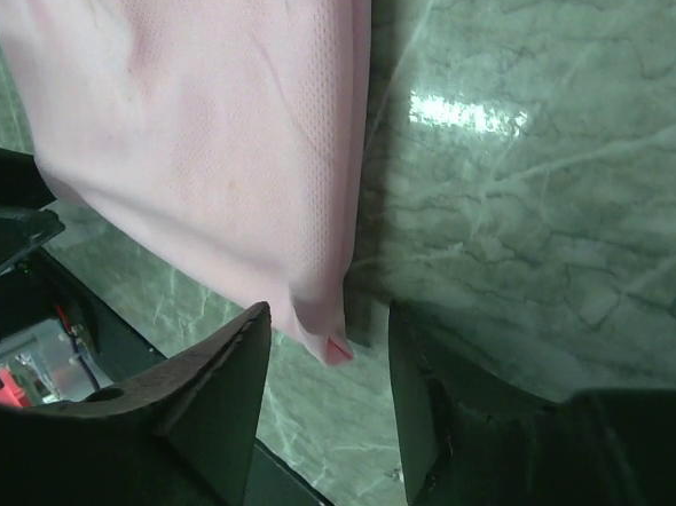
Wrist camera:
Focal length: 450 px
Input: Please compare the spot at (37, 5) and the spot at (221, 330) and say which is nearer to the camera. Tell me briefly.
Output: The spot at (221, 330) is closer to the camera.
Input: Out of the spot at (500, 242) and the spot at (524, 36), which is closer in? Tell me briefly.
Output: Pretty sure it's the spot at (524, 36).
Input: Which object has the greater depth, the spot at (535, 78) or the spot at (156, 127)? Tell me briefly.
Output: It would be the spot at (156, 127).
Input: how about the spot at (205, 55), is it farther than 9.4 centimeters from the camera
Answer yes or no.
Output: yes
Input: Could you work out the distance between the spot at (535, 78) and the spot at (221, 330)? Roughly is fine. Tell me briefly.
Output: Best guess: 9 centimeters.
